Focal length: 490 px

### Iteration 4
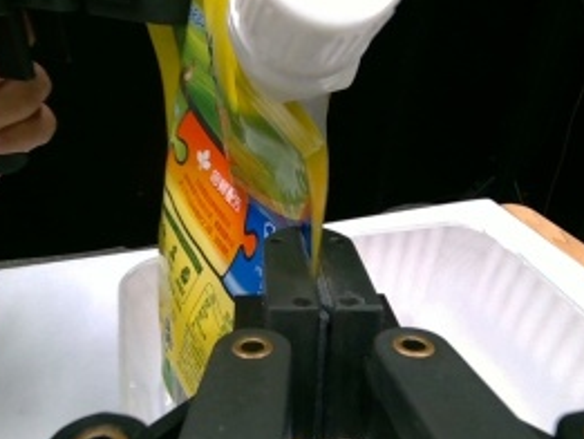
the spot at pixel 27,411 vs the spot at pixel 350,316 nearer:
The spot at pixel 350,316.
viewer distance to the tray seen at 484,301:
32.7 centimeters.
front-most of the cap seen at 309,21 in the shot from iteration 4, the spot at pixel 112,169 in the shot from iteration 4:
The cap seen at 309,21 in the shot from iteration 4.

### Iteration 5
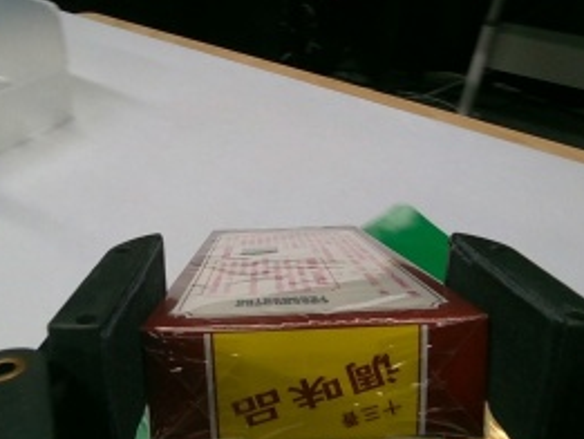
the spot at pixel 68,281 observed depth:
28.3 centimeters.
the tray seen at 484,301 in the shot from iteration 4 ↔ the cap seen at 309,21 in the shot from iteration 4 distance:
29.2 centimeters.

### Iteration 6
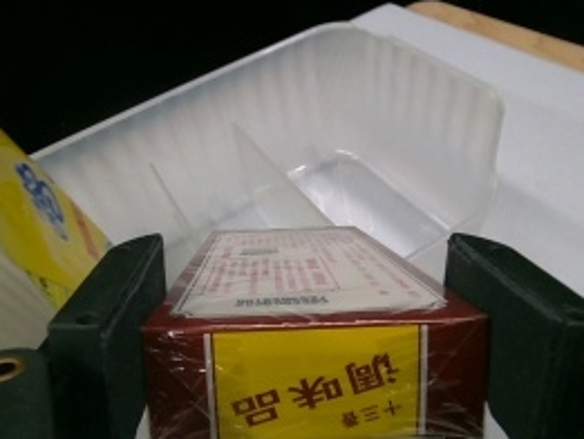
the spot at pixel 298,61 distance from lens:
29.8 centimeters.
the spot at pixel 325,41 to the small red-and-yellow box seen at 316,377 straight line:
25.6 centimeters.
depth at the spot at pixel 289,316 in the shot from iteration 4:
7.9 centimeters.
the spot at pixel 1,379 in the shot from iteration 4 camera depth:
30.4 centimeters.
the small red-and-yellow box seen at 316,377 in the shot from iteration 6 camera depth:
7.7 centimeters.
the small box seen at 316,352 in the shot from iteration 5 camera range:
7.7 centimeters.
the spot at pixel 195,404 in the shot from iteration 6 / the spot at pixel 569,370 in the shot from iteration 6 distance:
5.5 centimeters.
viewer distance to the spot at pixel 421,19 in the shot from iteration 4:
111.5 centimeters.
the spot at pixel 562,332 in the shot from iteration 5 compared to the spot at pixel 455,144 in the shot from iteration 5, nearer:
The spot at pixel 562,332 in the shot from iteration 5.
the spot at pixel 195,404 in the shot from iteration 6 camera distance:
7.7 centimeters.
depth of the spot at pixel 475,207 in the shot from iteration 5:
36.2 centimeters.
